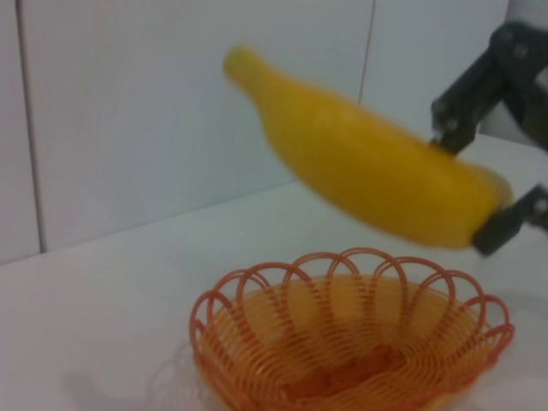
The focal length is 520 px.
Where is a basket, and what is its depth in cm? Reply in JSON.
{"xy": [351, 338], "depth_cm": 31.2}
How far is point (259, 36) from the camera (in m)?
0.48
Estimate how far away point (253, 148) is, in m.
0.53
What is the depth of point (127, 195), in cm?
43.4
